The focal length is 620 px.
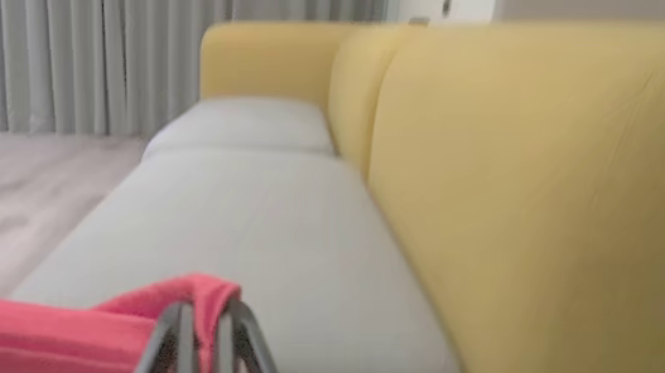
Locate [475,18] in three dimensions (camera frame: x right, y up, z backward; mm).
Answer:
(400, 483, -2022)

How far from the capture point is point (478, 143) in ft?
2.665

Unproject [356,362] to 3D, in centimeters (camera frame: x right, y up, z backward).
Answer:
(2.5, -18.1, -64.3)

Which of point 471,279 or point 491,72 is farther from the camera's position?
point 491,72

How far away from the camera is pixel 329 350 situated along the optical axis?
647 mm

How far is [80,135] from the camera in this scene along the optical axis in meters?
3.729

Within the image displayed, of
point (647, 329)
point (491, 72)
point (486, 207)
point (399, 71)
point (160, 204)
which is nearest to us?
point (647, 329)

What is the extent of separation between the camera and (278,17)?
12.333 ft

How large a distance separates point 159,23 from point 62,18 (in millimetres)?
589

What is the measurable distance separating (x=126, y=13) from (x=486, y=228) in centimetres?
339.8

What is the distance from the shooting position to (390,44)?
1.733 metres

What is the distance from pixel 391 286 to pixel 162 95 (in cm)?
324.1

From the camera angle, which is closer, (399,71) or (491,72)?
(491,72)

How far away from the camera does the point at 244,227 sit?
0.943 meters

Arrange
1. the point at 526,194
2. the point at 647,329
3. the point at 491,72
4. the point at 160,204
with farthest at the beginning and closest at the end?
the point at 160,204, the point at 491,72, the point at 526,194, the point at 647,329

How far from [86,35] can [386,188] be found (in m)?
2.912

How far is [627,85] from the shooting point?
58.4cm

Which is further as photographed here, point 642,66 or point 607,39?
point 607,39

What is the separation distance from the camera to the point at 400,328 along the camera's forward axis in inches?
28.26

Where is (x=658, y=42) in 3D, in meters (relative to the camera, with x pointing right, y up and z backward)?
(0.267, 0.117, -0.603)

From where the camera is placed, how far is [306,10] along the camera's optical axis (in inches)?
148.47

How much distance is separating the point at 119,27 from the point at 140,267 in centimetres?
325.8

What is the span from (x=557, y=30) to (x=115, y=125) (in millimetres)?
3389
